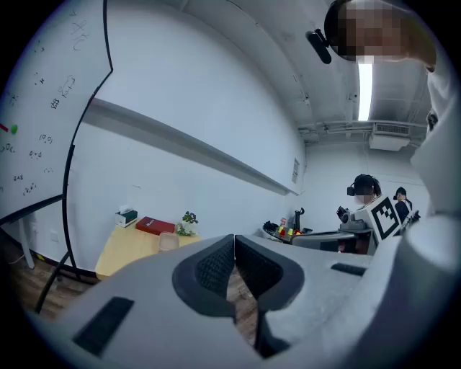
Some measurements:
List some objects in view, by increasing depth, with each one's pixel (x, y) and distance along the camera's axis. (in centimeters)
1. clear plastic container: [168, 241], 54.3 cm
2. red box: [146, 224], 58.9 cm
3. green potted plant: [186, 227], 73.7 cm

